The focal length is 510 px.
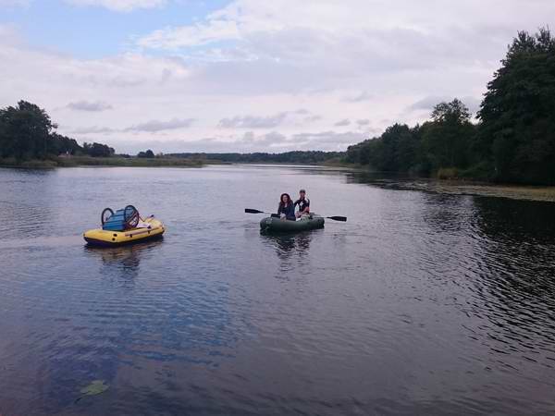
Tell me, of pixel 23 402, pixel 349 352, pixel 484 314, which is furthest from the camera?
pixel 484 314

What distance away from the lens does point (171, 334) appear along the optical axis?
1024 centimetres

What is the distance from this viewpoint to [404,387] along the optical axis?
8.16 m

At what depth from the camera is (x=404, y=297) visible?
13.3m

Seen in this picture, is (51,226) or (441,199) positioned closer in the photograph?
(51,226)

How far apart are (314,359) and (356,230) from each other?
53.1 ft

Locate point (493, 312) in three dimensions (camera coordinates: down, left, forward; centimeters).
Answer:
(246, -510, 1211)

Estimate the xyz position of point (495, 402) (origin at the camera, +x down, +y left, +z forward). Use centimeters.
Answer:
(293, -327, 770)

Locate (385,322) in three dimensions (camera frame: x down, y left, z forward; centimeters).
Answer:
(251, -237, 1128)

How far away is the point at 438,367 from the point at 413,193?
41484 millimetres

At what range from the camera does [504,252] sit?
63.6ft

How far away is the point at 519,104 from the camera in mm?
58948

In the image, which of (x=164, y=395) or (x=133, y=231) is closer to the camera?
(x=164, y=395)

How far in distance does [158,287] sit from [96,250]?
586 centimetres

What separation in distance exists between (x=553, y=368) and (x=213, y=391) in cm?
589

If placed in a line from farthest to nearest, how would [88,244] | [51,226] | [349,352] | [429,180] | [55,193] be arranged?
[429,180], [55,193], [51,226], [88,244], [349,352]

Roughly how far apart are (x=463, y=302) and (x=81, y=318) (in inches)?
356

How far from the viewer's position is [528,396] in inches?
312

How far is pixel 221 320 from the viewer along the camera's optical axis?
11.1 m

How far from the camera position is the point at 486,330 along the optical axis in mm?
10836

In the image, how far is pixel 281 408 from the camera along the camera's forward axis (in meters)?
7.43

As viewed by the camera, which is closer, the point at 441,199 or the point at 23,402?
the point at 23,402

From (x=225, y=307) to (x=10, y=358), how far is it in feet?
15.2
